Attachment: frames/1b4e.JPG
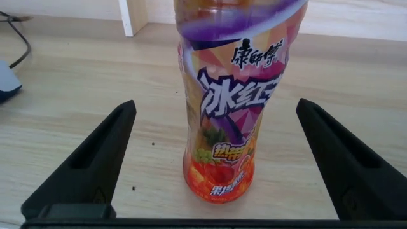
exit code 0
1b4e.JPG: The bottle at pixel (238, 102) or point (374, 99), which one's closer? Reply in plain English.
The bottle at pixel (238, 102) is closer to the camera.
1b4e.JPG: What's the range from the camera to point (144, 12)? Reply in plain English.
Point (144, 12) sits about 526mm away.
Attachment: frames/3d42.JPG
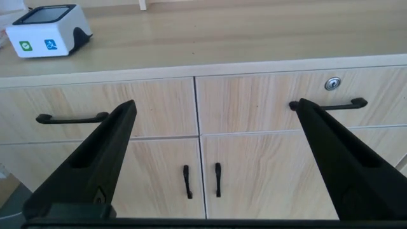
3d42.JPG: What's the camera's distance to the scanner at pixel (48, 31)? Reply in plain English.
358mm, roughly.
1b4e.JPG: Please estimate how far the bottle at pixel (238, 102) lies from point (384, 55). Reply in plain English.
That's roughly 505mm.
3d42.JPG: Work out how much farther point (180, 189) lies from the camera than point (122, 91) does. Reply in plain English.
Roughly 224mm farther from the camera.
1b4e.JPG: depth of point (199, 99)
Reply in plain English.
It's 106mm away.
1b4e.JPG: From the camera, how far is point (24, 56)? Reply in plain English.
387mm.
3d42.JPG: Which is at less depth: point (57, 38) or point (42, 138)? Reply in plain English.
Point (57, 38) is nearer.
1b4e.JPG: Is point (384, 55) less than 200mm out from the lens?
No.
